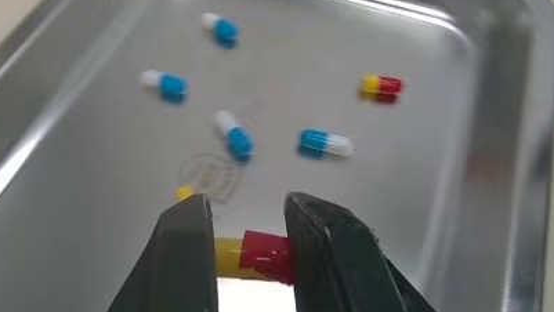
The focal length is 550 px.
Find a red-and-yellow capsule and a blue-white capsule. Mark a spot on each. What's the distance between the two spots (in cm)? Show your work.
Red-and-yellow capsule: pixel (375, 83), depth ≈ 23.2 cm
Blue-white capsule: pixel (317, 142), depth ≈ 21.5 cm
Offset across the image ≈ 3.8 cm
Depth offset = 23.2 − 21.5 = 1.7 cm
Straight-line distance = √(offset across the image² + depth offset²) = √(3.8² + 1.7²) = 4.2 cm
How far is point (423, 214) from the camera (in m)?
0.200
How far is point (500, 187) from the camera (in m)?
0.186
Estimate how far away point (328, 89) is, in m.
0.238
